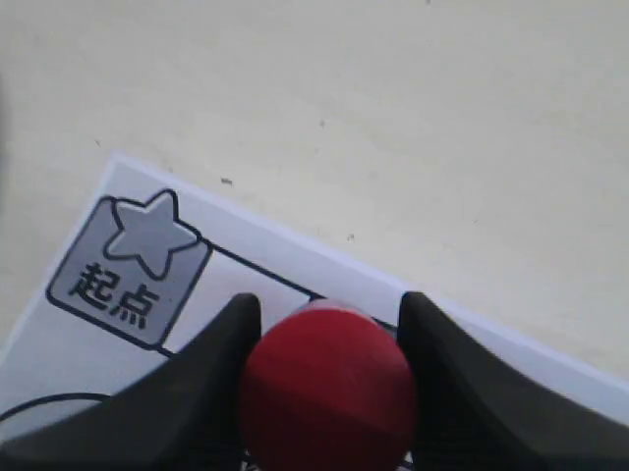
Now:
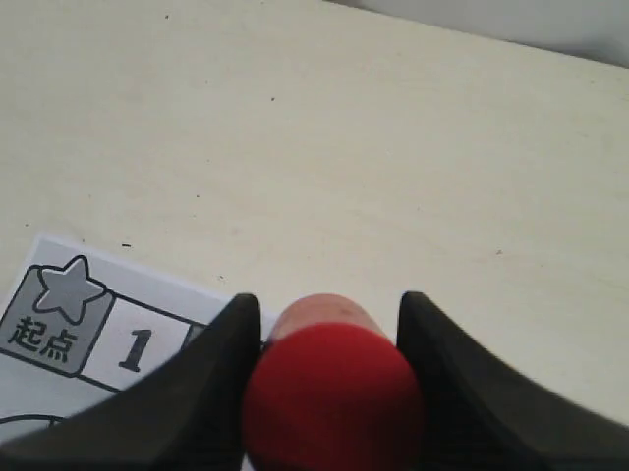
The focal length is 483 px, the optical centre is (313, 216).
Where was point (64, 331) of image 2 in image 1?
[142, 286]
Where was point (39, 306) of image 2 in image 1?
[112, 251]
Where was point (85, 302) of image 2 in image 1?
[171, 252]
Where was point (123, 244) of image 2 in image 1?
[223, 180]
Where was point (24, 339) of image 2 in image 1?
[89, 291]
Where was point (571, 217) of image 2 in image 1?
out of view
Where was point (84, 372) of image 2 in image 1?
[166, 344]
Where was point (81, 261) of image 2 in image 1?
[169, 197]
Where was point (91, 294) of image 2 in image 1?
[181, 242]
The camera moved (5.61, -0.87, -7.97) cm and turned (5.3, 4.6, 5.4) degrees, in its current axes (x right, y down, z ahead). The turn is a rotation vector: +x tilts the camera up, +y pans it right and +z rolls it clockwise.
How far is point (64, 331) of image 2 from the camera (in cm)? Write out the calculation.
Same point in image 1: (142, 286)
Lens distortion: small
Corrected for the turn = (142, 286) rotated by (-5.3, -4.6, -5.4) degrees = (103, 354)
Parallax in x = 103 − 64 = 39 px
Pixels from centre = 103 − 313 = -210 px
Depth = (focal length × move right − pixels from centre × move ahead) / parallax = (483 × 5.61 − (-210) × (-7.97)) / 39 = (2709.63 − 1673.7) / 39 = 1035.93 / 39 = 26.6 cm
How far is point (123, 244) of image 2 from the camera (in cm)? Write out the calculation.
Same point in image 1: (223, 180)
Lens distortion: small
Corrected for the turn = (223, 180) rotated by (-5.3, -4.6, -5.4) degrees = (181, 235)
Parallax in x = 181 − 123 = 58 px
Pixels from centre = 181 − 313 = -132 px
Depth = (focal length × move right − pixels from centre × move ahead) / parallax = (483 × 5.61 − (-132) × (-7.97)) / 58 = (2709.63 − 1052.04) / 58 = 1657.59 / 58 = 28.6 cm
